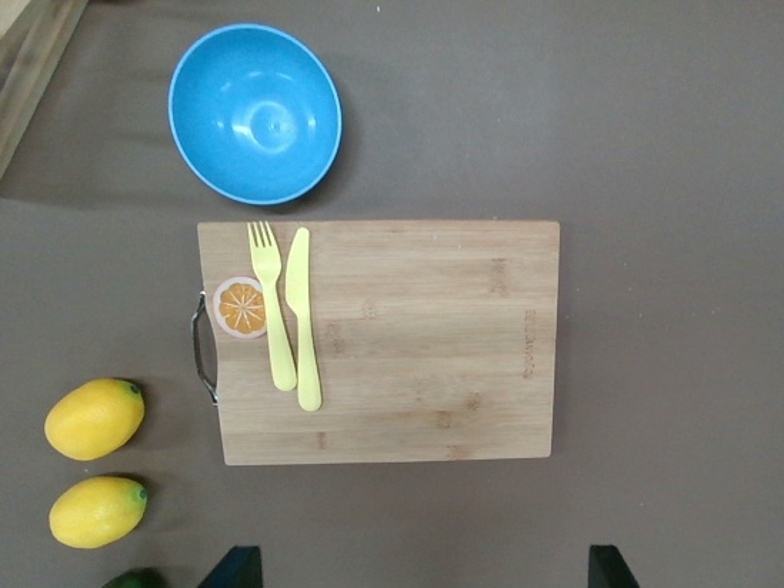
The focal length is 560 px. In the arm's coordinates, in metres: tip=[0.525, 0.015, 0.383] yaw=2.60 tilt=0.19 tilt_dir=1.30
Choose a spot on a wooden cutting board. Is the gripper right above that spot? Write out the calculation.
Wooden cutting board: pixel (433, 313)
Going straight down, the gripper lands at: (429, 308)
Error right in the picture ≈ 0.004 m
Error up in the picture ≈ -0.005 m
Picture right, in the arm's axes = (cos(yaw), sin(yaw)) = (cos(2.60), sin(2.60)) = (-0.857, 0.516)
Picture up, in the arm's axes = (-sin(yaw), cos(yaw)) = (-0.516, -0.857)
Move = error right × picture right + error up × picture up = 0.004 × (-0.857, 0.516) + (-0.005) × (-0.516, -0.857) = (-0.001, 0.006) m
Goal = tip + move = (0.525, 0.015) + (-0.001, 0.006) = (0.524, 0.021) m
Distance to move = √((-0.001)² + 0.006²) = 0.006 m
Lined up (within 0.02 m)? 0.006 < 0.02, so yes
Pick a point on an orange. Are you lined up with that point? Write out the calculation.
Orange: pixel (239, 313)
Going straight down, the gripper lands at: (429, 308)
Error right in the picture ≈ -0.175 m
Error up in the picture ≈ 0.001 m
Picture right, in the arm's axes = (cos(yaw), sin(yaw)) = (cos(2.60), sin(2.60)) = (-0.857, 0.516)
Picture up, in the arm's axes = (-sin(yaw), cos(yaw)) = (-0.516, -0.857)
Move = error right × picture right + error up × picture up = -0.175 × (-0.857, 0.516) + 0.001 × (-0.516, -0.857) = (0.149, -0.091) m
Goal = tip + move = (0.525, 0.015) + (0.149, -0.091) = (0.674, -0.076) m
Distance to move = √(0.149² + (-0.091)²) = 0.175 m
Lined up (within 0.02 m)? 0.175 ≥ 0.02, so no
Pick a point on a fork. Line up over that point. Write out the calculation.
Fork: pixel (264, 250)
Going straight down, the gripper lands at: (429, 308)
Error right in the picture ≈ -0.145 m
Error up in the picture ≈ 0.057 m
Picture right, in the arm's axes = (cos(yaw), sin(yaw)) = (cos(2.60), sin(2.60)) = (-0.857, 0.516)
Picture up, in the arm's axes = (-sin(yaw), cos(yaw)) = (-0.516, -0.857)
Move = error right × picture right + error up × picture up = -0.145 × (-0.857, 0.516) + 0.057 × (-0.516, -0.857) = (0.095, -0.124) m
Goal = tip + move = (0.525, 0.015) + (0.095, -0.124) = (0.620, -0.109) m
Distance to move = √(0.095² + (-0.124)²) = 0.156 m
Already lined up (within 0.02 m)? 0.156 ≥ 0.02, so no
